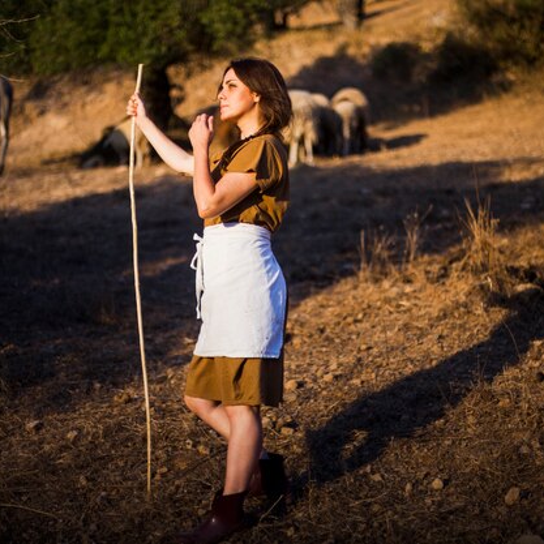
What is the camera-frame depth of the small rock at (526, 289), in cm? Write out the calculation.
Edges: (513, 290), (541, 288)
Real span parallel to the image plane ~ 18.8 cm
Span in pixels = sqrt((541 - 513)**2 + (290 - 288)**2) = 28 px
Focal length ~ 680 px
Distance from the camera = focal length * real span / span in pixels = 680 * 18.8 / 28 = 456.6 cm
